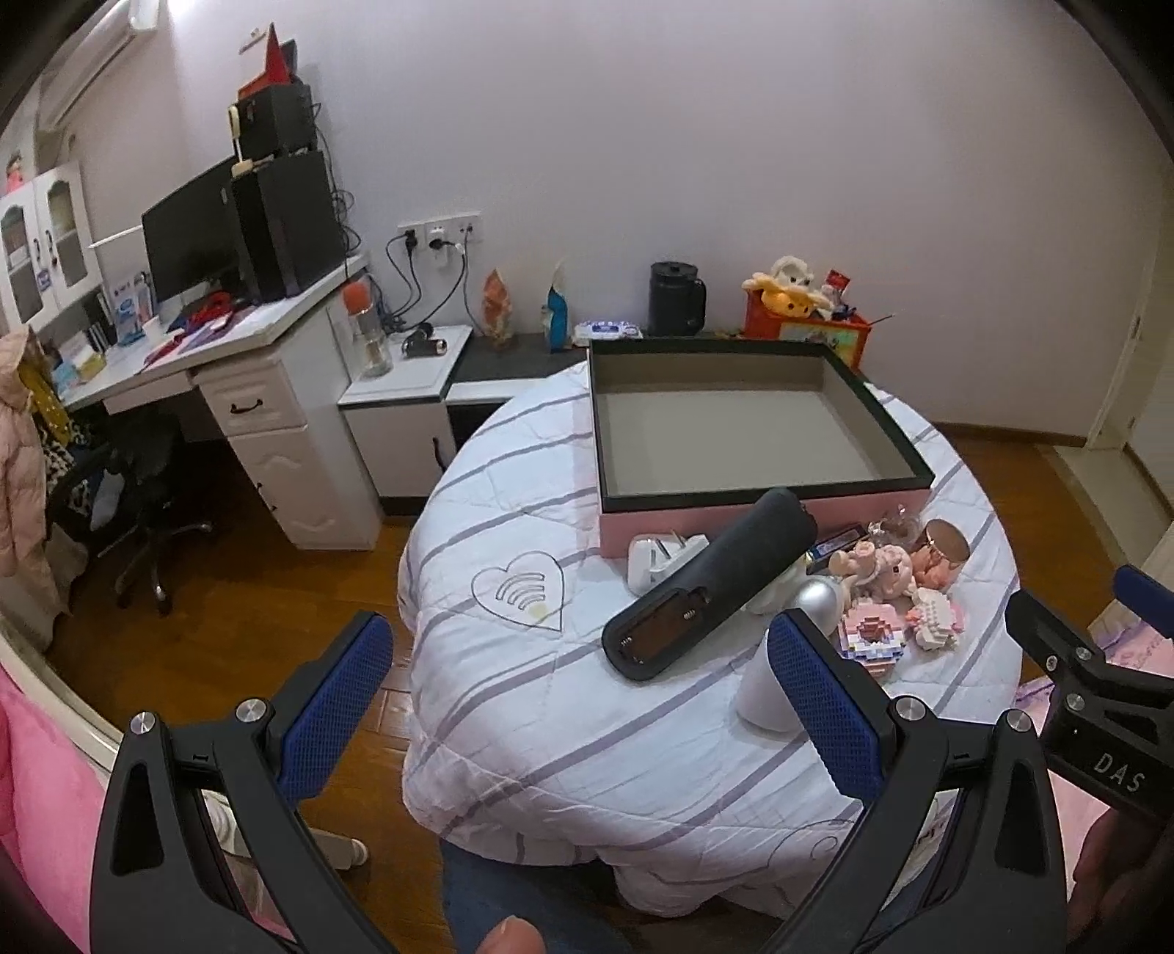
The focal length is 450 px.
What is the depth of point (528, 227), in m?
1.106
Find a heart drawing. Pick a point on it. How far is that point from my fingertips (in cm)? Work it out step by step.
Where the fingertips would meet: at (575, 600), depth ≈ 13.1 cm
Heart drawing: at (523, 594), depth ≈ 30.0 cm
Forward = object depth - fingertip depth = 30.0 - 13.1 = 16.9 cm
Right of the fingertips ≈ -3.6 cm
Down from the fingertips ≈ 4.1 cm
Total distance = √(forward² + right² + down²) = √(16.9² + (-3.6)² + 4.1²) = 17.8 cm
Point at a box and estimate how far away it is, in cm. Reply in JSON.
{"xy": [703, 425], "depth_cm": 42.9}
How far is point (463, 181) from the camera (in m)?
1.007
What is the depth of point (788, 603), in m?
0.253
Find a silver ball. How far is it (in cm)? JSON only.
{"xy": [821, 597], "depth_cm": 24.3}
